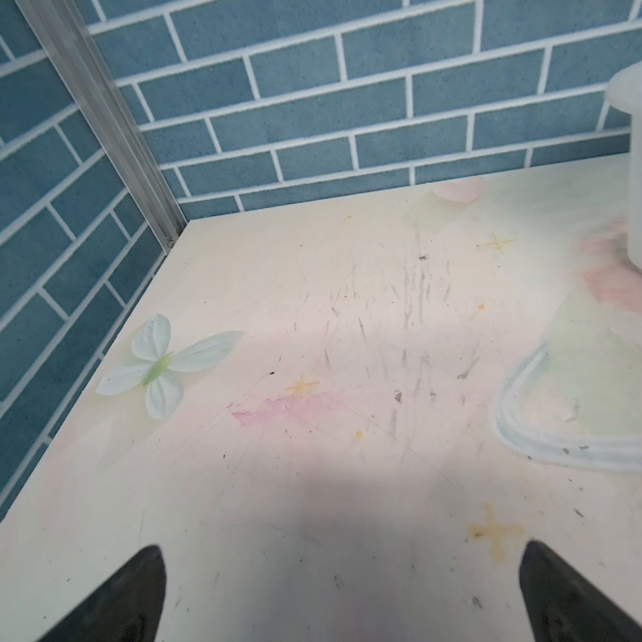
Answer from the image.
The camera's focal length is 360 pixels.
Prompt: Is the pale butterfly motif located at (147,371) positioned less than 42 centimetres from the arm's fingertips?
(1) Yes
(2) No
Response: 1

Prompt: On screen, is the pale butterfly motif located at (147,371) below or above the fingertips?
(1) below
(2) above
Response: 2

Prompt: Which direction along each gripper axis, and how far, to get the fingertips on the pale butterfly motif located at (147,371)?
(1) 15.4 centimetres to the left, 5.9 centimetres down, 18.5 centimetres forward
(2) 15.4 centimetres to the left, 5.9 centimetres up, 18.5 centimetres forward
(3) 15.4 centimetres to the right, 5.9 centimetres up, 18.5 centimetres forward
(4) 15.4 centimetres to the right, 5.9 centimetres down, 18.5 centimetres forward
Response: 1

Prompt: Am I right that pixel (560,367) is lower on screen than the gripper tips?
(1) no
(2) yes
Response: 1

